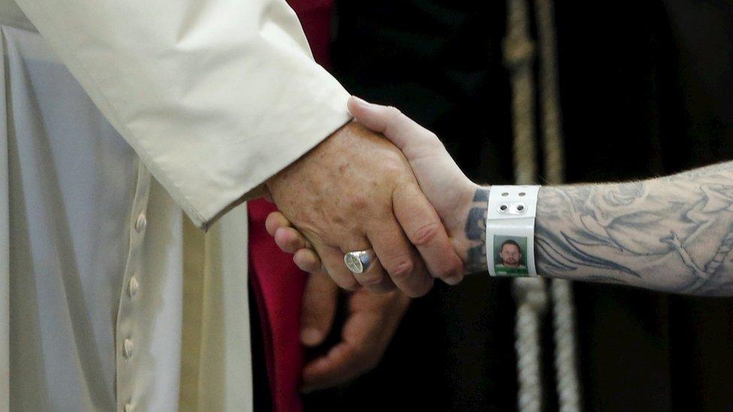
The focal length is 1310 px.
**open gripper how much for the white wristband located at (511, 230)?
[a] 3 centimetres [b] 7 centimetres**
a

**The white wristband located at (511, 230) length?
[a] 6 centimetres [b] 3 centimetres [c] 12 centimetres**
a

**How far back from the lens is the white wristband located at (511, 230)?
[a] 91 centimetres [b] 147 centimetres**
a

